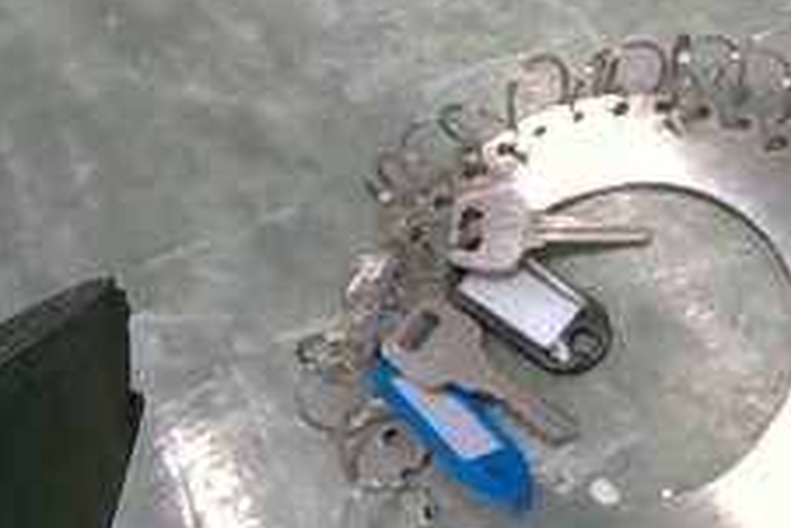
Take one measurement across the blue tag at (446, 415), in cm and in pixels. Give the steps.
True size ≈ 4.8 cm
Endpoints: (394, 363), (530, 499)
Size in the image = √((530 − 394)² + (499 − 363)²) = 192 px
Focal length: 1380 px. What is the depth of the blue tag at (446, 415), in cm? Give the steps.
Distance from the camera = focal length × true size ÷ size in the image = 1380 × 4.8 ÷ 192 = 34.5 cm
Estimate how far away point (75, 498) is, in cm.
13.1
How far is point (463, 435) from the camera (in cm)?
33.3
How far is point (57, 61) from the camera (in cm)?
42.3
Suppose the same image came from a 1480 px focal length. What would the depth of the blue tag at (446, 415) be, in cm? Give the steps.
Distance from the camera = focal length × true size ÷ size in the image = 1480 × 4.8 ÷ 192 = 37.0 cm
